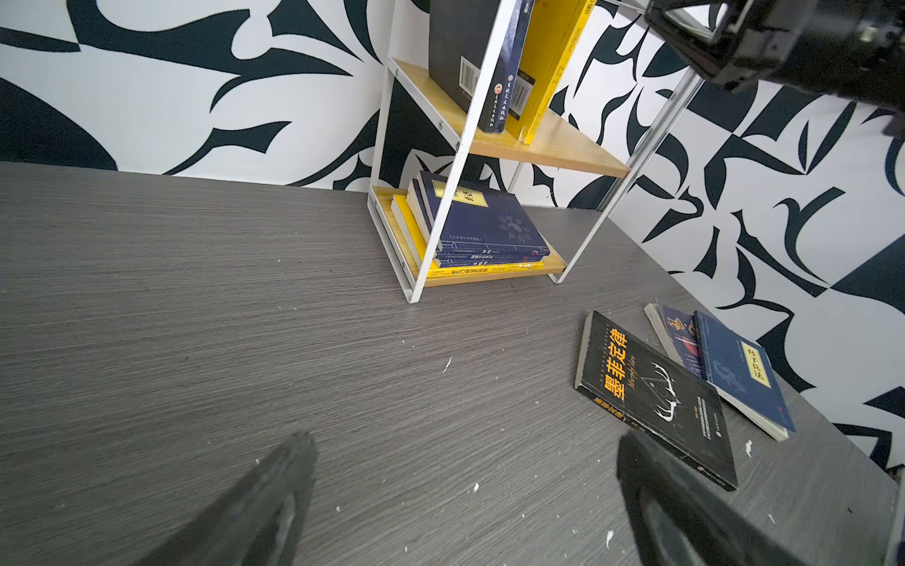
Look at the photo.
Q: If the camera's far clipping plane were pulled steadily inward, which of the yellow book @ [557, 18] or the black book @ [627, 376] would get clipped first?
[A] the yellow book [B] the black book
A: B
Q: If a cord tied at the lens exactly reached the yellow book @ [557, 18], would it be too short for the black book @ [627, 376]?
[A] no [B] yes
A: B
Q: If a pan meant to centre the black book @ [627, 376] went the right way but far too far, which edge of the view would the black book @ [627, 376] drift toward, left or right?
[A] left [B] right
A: A
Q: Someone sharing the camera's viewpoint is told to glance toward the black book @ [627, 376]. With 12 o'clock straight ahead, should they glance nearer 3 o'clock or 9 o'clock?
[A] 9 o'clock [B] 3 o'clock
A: B
